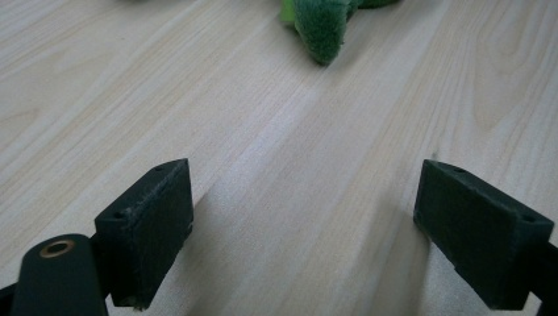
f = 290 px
[request] the depth at the spot at pixel <277, 299>? [m] Roughly is fine.
[reply] Roughly 0.09m from the viewpoint.
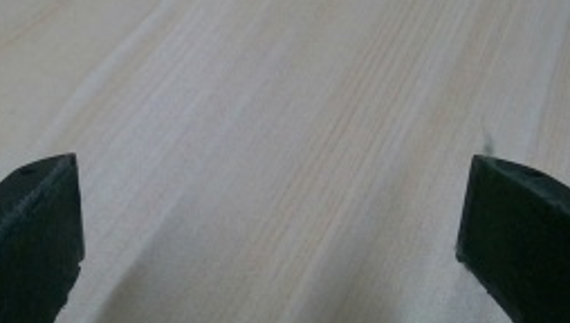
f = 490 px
[request] the depth at the spot at pixel <52, 10>? [m] Roughly is fine.
[reply] Roughly 0.15m from the viewpoint.
